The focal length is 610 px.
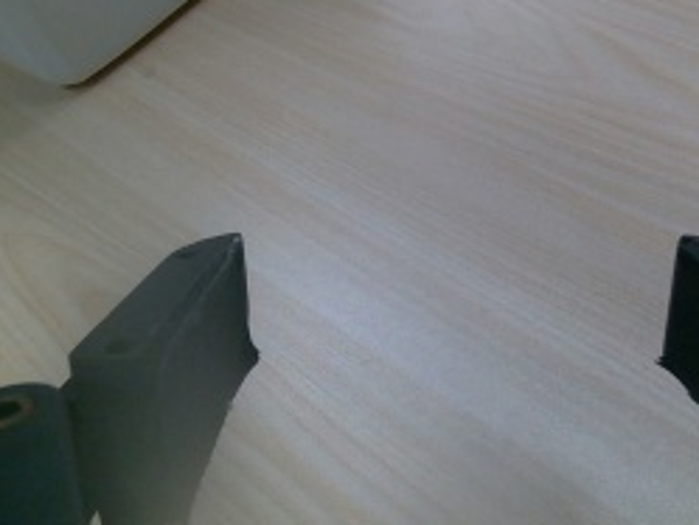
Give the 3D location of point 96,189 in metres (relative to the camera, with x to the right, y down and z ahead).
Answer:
(-0.089, -0.026, 0.224)

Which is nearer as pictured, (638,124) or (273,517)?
(273,517)

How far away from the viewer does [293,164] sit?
0.715ft

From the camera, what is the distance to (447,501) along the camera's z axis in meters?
0.157

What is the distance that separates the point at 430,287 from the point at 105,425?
129 mm

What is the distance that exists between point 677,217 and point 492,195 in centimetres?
5.9

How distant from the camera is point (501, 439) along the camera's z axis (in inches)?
6.37

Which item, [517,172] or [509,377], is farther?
[517,172]

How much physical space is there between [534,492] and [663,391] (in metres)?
0.045

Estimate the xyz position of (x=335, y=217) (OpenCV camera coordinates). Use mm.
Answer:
(-4, -15, 204)

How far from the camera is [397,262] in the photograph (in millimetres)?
192

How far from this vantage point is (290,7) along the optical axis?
260 millimetres

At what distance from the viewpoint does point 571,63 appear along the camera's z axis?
22.2 cm

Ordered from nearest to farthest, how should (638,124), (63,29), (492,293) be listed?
(492,293) < (638,124) < (63,29)

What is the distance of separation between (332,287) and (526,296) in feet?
0.195

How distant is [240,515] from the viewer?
0.164 m

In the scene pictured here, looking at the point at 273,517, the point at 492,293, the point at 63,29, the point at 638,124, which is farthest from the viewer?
the point at 63,29

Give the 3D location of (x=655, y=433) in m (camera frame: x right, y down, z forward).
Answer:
(0.080, 0.045, 0.156)

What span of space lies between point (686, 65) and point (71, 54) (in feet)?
0.753

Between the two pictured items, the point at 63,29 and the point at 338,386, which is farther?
the point at 63,29

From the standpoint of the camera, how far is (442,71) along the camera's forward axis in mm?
229

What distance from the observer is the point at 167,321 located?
0.074m

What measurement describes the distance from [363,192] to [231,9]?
0.118 m
